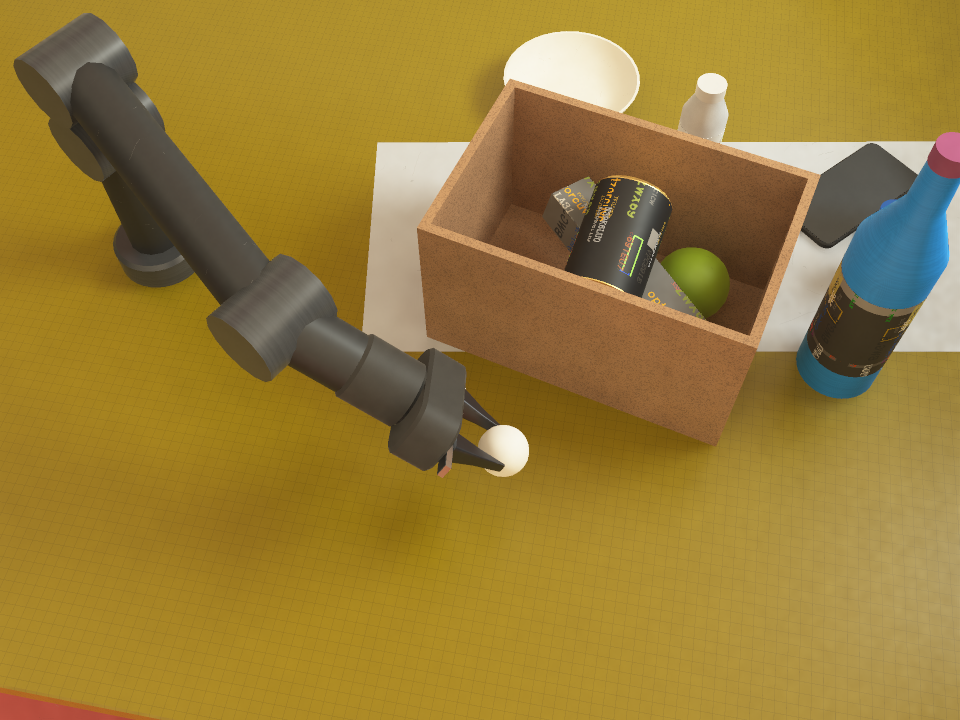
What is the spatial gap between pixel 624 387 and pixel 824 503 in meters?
0.207

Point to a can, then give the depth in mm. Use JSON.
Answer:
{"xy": [620, 233], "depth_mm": 882}

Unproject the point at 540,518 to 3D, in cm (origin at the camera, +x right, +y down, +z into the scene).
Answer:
(5.4, 14.2, 90.2)

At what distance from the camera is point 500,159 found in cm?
99.3

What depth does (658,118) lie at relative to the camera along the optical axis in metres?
1.164

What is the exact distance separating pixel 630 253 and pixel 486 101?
0.387 meters

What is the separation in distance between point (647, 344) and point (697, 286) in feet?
0.429

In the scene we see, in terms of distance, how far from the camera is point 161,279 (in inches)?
40.38

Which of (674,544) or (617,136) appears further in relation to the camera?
(617,136)

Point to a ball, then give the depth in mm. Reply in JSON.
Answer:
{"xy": [505, 448], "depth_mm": 812}

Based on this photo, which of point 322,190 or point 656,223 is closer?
point 656,223

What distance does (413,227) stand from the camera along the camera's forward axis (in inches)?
42.55

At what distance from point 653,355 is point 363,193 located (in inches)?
16.14

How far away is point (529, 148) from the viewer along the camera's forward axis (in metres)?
1.011

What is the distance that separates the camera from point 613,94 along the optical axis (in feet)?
3.847

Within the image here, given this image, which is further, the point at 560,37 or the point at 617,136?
the point at 560,37

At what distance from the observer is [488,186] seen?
38.89 inches

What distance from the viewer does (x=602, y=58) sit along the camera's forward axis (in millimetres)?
1188

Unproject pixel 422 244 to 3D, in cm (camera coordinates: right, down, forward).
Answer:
(-5.0, -10.1, 87.8)
